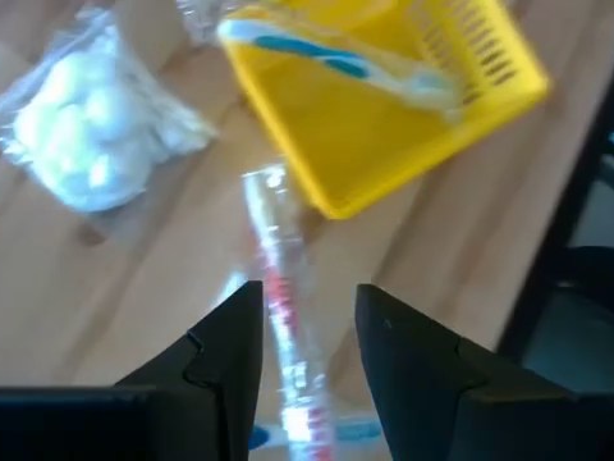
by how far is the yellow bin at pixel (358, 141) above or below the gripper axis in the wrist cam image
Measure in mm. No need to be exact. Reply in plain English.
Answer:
20mm up in the tool frame.
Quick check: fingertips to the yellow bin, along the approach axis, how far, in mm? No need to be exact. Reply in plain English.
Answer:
It's 173mm.
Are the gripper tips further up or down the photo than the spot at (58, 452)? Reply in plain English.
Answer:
The gripper tips are further up in the photo.
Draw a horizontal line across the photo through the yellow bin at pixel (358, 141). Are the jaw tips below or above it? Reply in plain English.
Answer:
The jaw tips appear below the yellow bin at pixel (358, 141) in the photo.
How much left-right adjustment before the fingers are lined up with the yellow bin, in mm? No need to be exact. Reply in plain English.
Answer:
Estimate: 45mm right.
